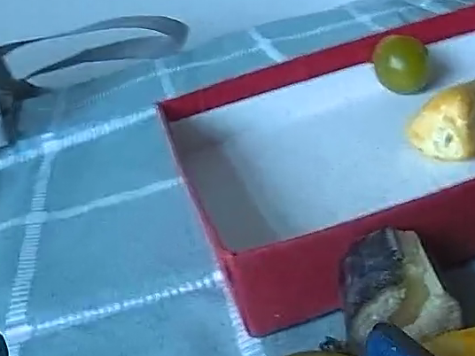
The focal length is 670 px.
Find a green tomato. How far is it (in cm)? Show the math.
Position in the image: (398, 59)
Edge pixels: (401, 34), (401, 93)
Size in the image = 93 - 34 = 59 px
True size ≈ 3.4 cm
Depth = focal length · true size / size in the image = 670 · 3.4 / 59 = 38.6 cm
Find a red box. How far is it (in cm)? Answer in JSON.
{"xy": [294, 159], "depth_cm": 33.1}
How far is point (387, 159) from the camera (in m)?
0.304
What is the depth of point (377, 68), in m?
0.364
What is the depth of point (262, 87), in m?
0.385
